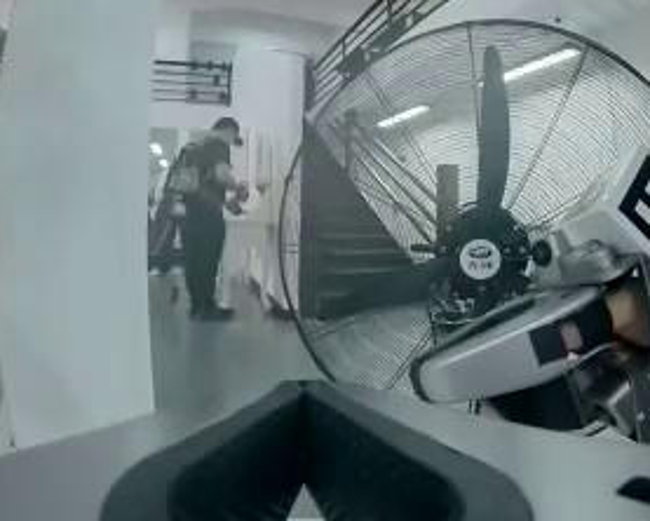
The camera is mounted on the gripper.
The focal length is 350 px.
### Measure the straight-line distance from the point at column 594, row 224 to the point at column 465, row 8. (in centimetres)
395.9 centimetres

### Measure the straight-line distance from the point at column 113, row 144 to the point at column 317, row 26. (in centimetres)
471.8 centimetres

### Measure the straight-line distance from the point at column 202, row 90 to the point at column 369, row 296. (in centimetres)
404.8 centimetres

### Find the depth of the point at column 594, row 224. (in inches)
6.8 inches

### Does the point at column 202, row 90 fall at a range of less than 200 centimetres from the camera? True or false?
false

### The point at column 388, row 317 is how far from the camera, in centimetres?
68.7 centimetres

